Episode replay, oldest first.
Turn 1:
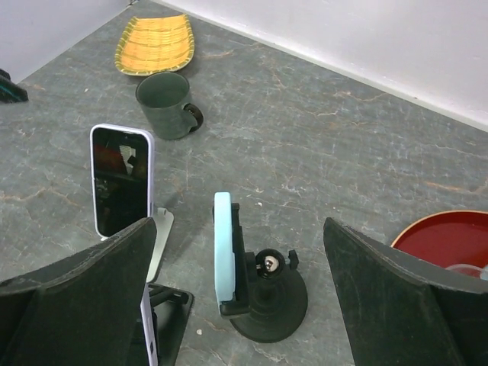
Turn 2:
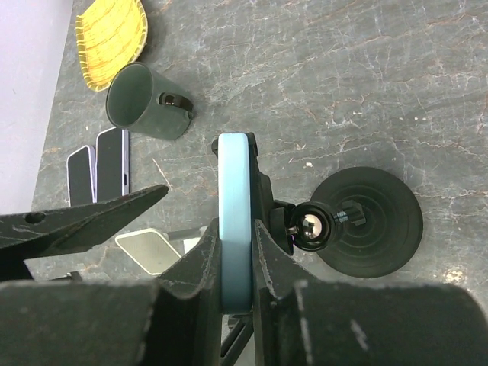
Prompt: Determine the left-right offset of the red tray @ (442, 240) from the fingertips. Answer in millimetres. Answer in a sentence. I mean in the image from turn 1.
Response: It comes to 298 millimetres to the right.

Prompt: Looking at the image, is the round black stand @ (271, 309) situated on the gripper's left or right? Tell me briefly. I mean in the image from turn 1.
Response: Going by the photo, right.

